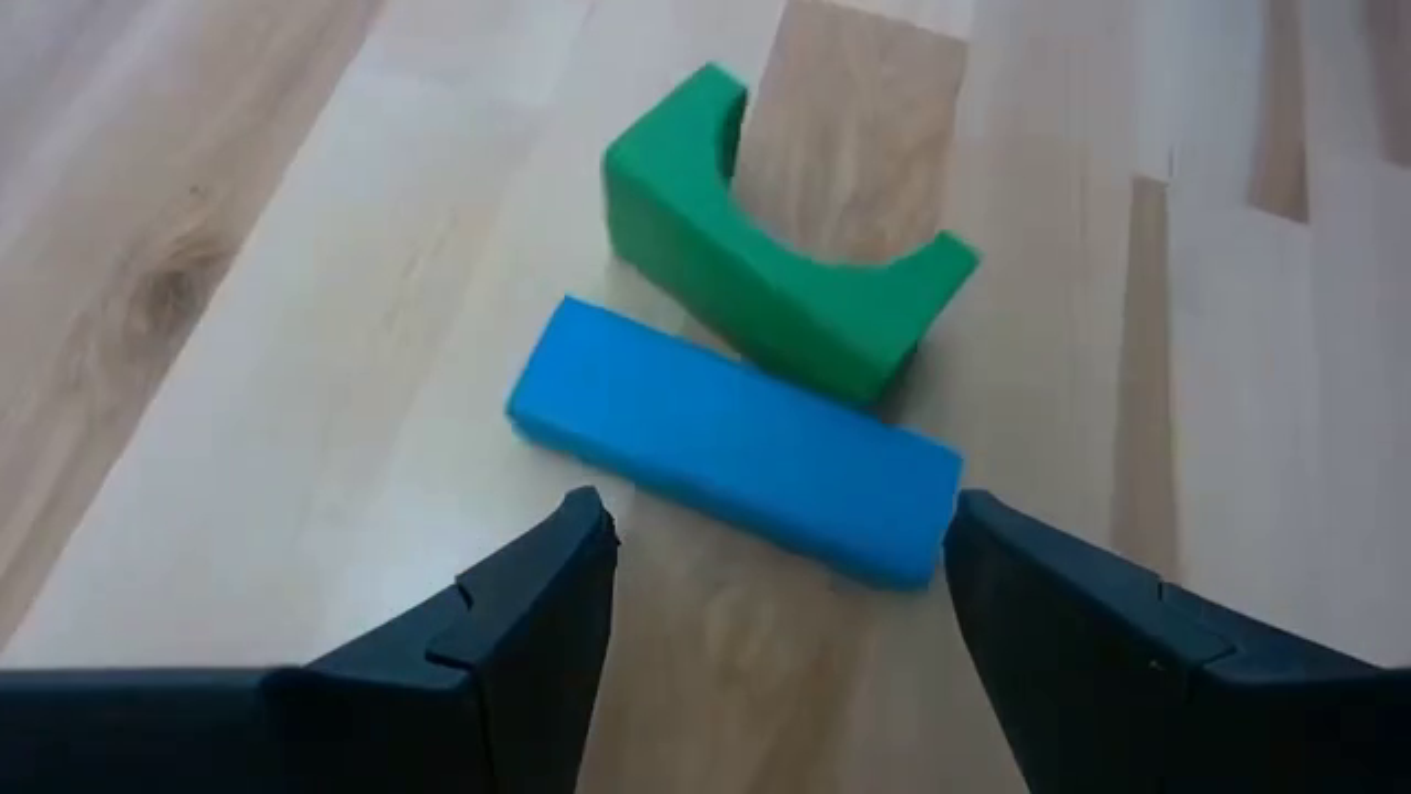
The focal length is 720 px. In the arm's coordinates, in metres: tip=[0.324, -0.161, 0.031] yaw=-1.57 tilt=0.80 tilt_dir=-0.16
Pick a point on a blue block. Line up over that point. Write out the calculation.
Blue block: pixel (735, 468)
Where the gripper would land: (764, 544)
Error right in the image ≈ -0.006 m
Error up in the image ≈ 0.010 m
Image right, in the arm's axes = (cos(yaw), sin(yaw)) = (cos(-1.57), sin(-1.57)) = (0.001, -1.000)
Image up, in the arm's axes = (-sin(yaw), cos(yaw)) = (1.000, 0.001)
Move = error right × image right + error up × image up = -0.006 × (0.001, -1.000) + 0.010 × (1.000, 0.001) = (0.010, 0.006) m
Target = tip + move = (0.324, -0.161) + (0.010, 0.006) = (0.334, -0.155) m
Distance to move = √(0.010² + 0.006²) = 0.012 m
Lined up before moving (within 0.02 m)? 0.012 < 0.02, so yes
